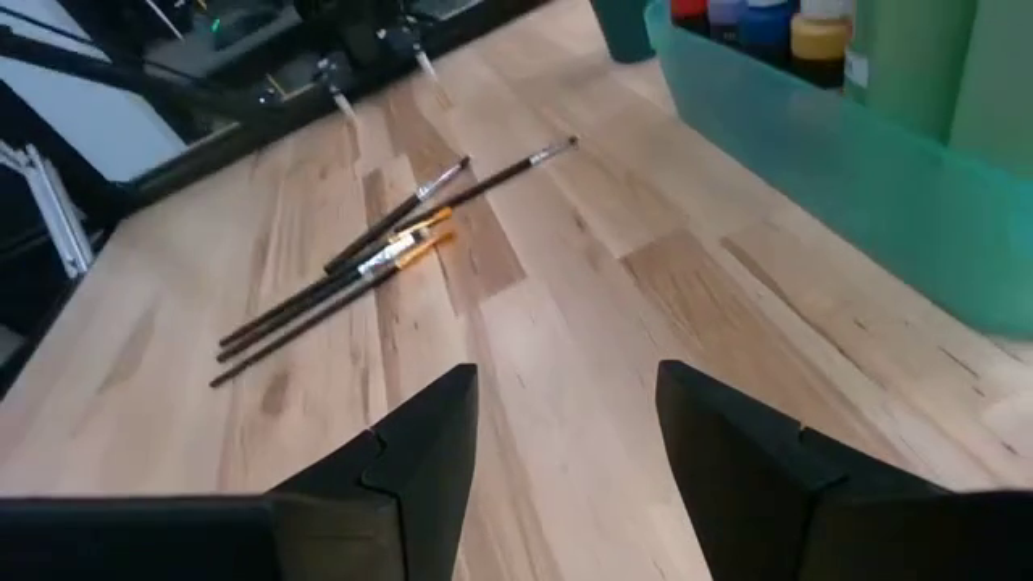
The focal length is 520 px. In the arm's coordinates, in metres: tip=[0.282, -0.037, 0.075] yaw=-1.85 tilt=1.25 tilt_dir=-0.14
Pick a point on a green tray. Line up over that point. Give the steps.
Green tray: pixel (924, 207)
Going straight down, the gripper lands at: (667, 549)
Offset right in the picture ~ 0.108 m
Offset up in the picture ~ 0.074 m
Picture right, in the arm's axes = (cos(yaw), sin(yaw)) = (cos(-1.85), sin(-1.85)) = (-0.276, -0.961)
Picture up, in the arm's axes = (-sin(yaw), cos(yaw)) = (0.961, -0.276)
Move = offset right * picture right + offset up * picture up = 0.108 * (-0.276, -0.961) + 0.074 * (0.961, -0.276) = (0.041, -0.124) m
New position = tip + move = (0.282, -0.037) + (0.041, -0.124) = (0.323, -0.161) m
Length of the move = sqrt(0.041**2 + (-0.124)**2) = 0.131 m
Lined up before moving (within 0.02 m)? 0.131 >= 0.02, so no
